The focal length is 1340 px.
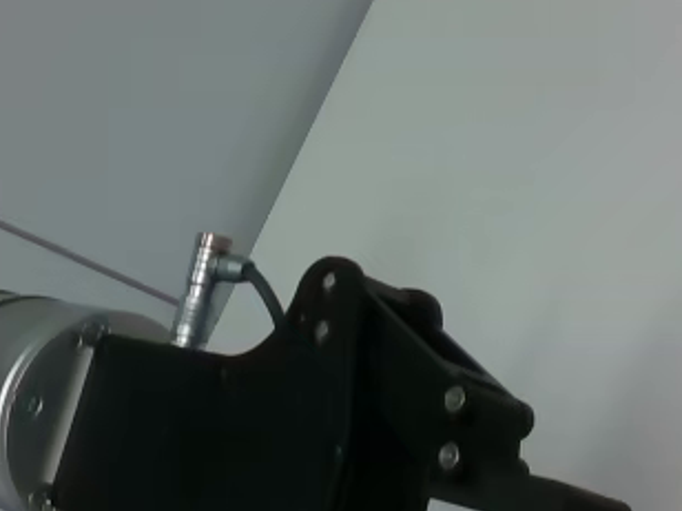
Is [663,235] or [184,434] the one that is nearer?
[184,434]

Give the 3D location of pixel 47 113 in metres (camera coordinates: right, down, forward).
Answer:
(-0.171, -0.083, 0.771)

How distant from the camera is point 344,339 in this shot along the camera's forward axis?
0.826 feet

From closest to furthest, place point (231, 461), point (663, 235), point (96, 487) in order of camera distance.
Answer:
point (231, 461) < point (96, 487) < point (663, 235)

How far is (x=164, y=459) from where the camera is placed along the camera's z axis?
288 mm

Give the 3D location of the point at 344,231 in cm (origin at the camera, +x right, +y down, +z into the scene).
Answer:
(0.2, -1.3, 69.8)

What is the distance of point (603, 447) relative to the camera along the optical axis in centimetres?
46.3

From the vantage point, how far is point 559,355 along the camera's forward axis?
50.5 cm

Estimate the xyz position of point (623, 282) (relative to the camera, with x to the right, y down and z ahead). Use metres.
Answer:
(0.101, 0.009, 0.491)

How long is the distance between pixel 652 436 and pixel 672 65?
154 millimetres

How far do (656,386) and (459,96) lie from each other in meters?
0.238

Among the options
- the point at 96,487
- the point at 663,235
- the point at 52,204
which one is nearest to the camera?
the point at 96,487

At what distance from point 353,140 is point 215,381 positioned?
0.467 meters

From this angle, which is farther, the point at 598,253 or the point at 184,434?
the point at 598,253

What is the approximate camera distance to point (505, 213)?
574mm

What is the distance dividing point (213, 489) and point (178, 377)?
0.030 metres

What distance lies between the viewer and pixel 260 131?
829 mm

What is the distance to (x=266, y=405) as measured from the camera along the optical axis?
10.46 inches

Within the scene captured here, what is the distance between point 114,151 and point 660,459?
445mm

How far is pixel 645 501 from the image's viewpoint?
0.437 metres

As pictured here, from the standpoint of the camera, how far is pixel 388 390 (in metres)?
0.247

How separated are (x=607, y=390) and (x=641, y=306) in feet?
0.104

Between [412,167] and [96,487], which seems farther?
[412,167]
